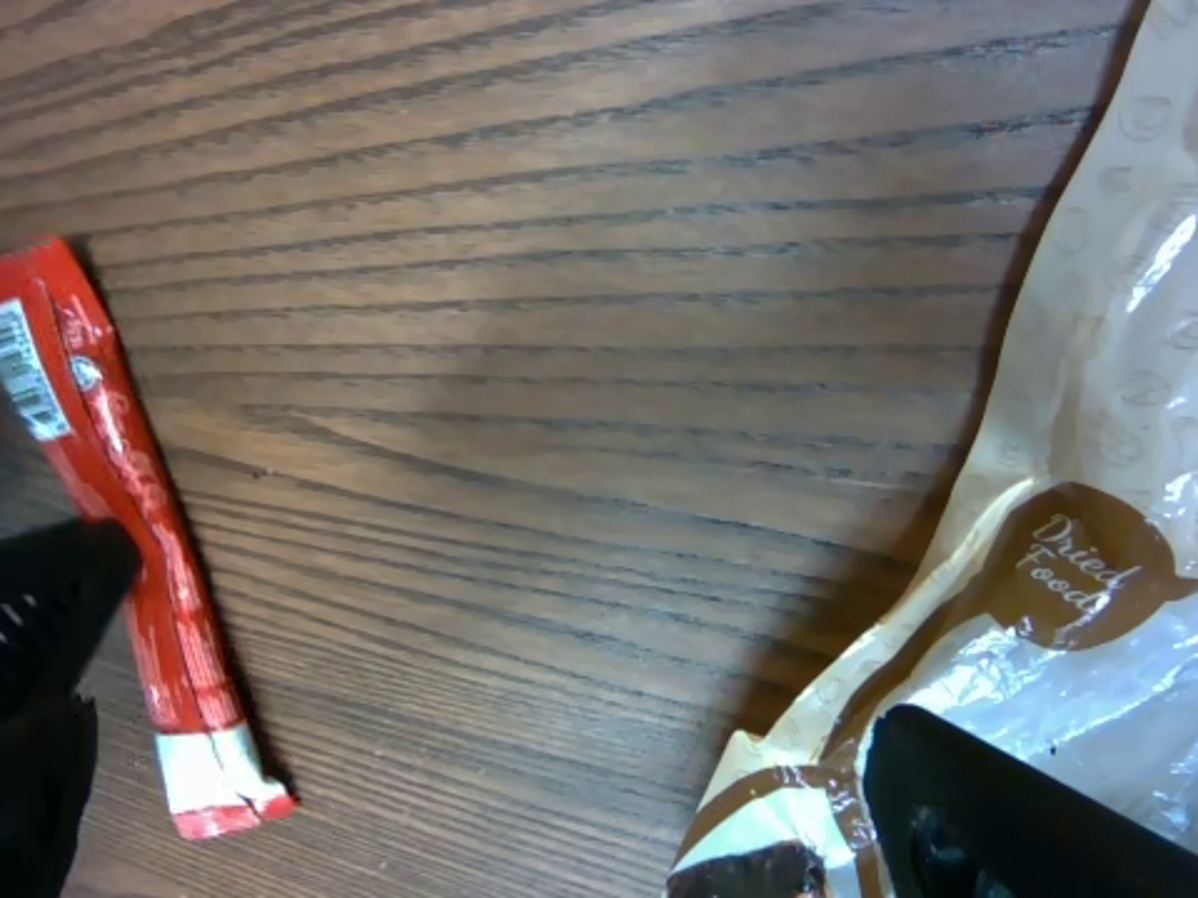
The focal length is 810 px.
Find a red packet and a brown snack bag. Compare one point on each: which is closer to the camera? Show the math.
Red packet: at (28, 303), depth ≈ 18.4 cm
Brown snack bag: at (1081, 634), depth ≈ 10.9 cm
Comparison: 10.9 < 18.4
Closer: brown snack bag
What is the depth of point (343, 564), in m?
0.186
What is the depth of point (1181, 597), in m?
0.101
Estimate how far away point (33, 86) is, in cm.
17.7
